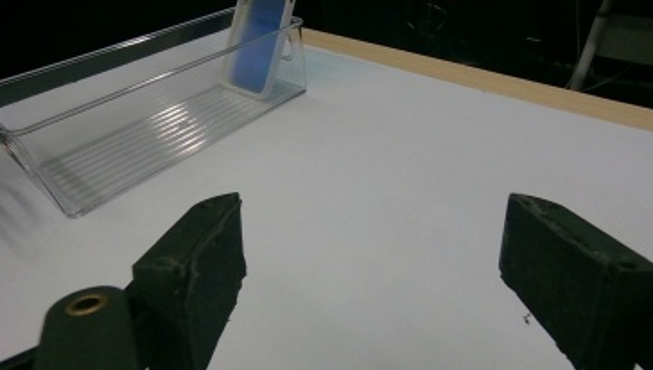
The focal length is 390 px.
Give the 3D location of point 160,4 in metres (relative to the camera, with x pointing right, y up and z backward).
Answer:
(-0.324, 0.354, -0.777)

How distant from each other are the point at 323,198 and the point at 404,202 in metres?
0.058

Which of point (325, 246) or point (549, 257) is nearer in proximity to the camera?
point (549, 257)

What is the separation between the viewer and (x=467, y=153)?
315mm

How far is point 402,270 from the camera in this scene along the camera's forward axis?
0.229 metres

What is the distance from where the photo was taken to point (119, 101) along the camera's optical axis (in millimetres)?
290

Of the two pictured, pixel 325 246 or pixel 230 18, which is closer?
pixel 325 246

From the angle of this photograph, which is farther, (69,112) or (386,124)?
(386,124)

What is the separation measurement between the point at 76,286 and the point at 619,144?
408 mm

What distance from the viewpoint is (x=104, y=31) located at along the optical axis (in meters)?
0.719

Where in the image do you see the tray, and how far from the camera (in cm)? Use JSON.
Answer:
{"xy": [94, 158], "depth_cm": 33.9}

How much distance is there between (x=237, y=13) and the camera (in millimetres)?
419

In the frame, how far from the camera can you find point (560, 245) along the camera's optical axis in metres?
0.075

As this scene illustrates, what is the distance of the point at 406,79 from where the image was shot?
1.403ft

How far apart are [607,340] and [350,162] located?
0.257 metres

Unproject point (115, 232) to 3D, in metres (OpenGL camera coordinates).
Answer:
(-0.144, -0.033, -0.270)

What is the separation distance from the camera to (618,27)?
1.327 meters

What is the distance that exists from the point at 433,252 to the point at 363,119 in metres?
0.168
